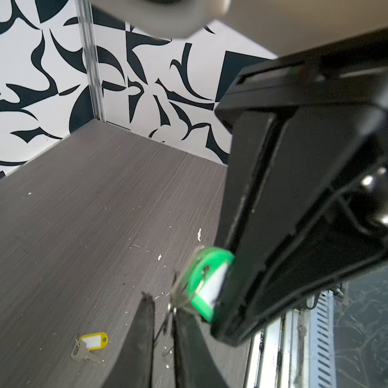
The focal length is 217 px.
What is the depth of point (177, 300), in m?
0.078
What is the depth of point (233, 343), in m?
0.083
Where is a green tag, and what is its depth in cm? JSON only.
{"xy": [208, 286], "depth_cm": 7.8}
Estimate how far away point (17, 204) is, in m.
0.557
